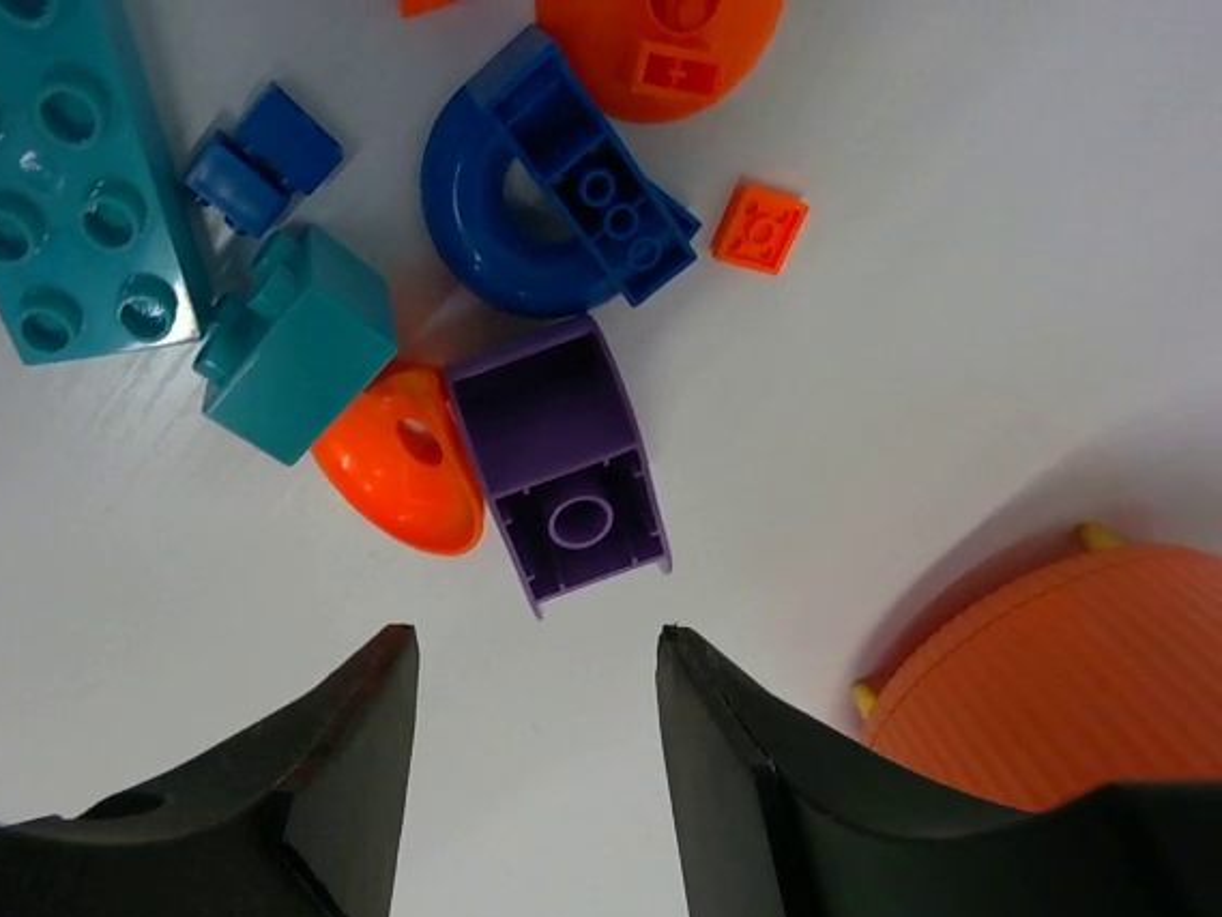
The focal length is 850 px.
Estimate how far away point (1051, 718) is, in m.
0.22
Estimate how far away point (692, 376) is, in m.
0.20
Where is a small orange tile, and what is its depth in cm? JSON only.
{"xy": [761, 226], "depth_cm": 18.0}
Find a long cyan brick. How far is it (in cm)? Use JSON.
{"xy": [31, 183], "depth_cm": 12.9}
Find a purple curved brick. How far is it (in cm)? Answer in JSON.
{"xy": [578, 471], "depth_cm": 16.7}
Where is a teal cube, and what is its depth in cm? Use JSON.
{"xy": [301, 346], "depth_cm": 14.4}
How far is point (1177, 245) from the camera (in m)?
0.21
